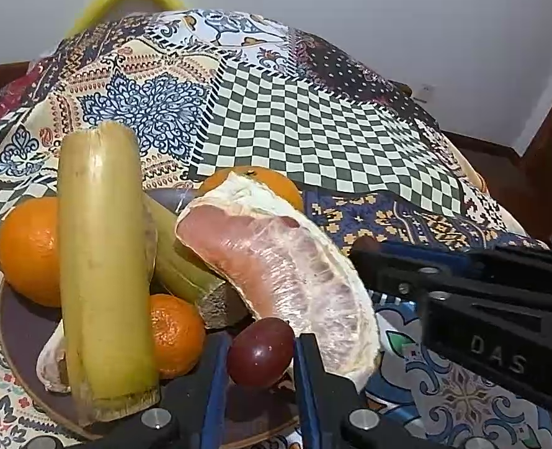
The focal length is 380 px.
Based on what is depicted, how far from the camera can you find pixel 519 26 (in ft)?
4.571

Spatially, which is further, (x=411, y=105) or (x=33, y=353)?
(x=411, y=105)

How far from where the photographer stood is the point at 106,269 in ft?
0.387

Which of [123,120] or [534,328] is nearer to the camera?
[534,328]

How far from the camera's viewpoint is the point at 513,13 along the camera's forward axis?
1340 mm

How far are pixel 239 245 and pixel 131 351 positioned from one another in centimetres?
7.0

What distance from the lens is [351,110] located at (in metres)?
0.449

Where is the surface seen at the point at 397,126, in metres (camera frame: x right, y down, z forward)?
(0.153, -0.124, 0.454)

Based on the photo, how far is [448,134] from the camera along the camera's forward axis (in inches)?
72.77

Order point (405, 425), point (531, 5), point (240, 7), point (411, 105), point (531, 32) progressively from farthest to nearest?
point (531, 32)
point (531, 5)
point (240, 7)
point (411, 105)
point (405, 425)

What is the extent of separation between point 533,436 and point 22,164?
1.323ft

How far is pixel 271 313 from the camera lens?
152 millimetres

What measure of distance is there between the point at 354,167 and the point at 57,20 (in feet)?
4.112

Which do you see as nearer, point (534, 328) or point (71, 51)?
point (534, 328)

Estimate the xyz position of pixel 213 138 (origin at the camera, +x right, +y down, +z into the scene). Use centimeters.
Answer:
(-5.7, -7.8, 33.7)

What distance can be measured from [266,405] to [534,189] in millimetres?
2270

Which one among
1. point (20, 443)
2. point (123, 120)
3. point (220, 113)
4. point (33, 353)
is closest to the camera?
point (20, 443)

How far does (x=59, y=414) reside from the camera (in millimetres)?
114

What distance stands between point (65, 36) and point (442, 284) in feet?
4.663

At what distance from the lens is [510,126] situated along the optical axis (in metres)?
1.893

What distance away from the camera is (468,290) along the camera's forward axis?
0.119 meters

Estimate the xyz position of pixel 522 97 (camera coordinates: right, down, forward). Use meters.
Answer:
(1.392, -0.736, 1.744)

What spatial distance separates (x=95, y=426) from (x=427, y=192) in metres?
0.332
